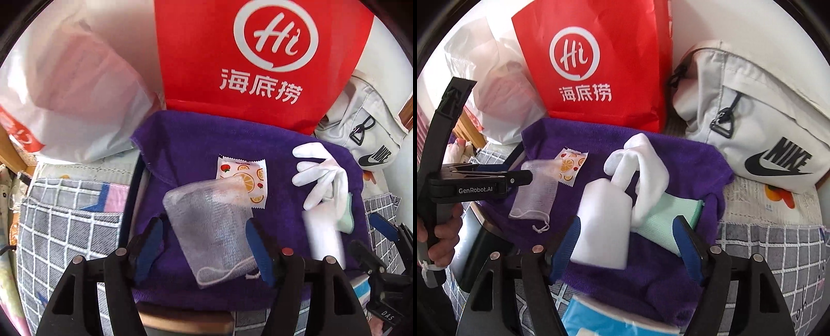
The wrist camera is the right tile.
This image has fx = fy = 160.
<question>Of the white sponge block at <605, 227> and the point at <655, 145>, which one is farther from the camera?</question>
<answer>The point at <655, 145> is the farther one.</answer>
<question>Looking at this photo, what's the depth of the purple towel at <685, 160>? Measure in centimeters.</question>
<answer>Its depth is about 20.7 centimeters.</answer>
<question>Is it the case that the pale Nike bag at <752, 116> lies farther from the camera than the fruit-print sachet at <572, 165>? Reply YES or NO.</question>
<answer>NO</answer>
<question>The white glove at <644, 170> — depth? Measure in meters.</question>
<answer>Roughly 0.156 meters.</answer>
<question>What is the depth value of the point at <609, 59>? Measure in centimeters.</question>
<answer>Close to 15.6 centimeters.</answer>
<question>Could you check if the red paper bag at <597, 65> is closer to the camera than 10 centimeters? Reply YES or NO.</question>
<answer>NO</answer>
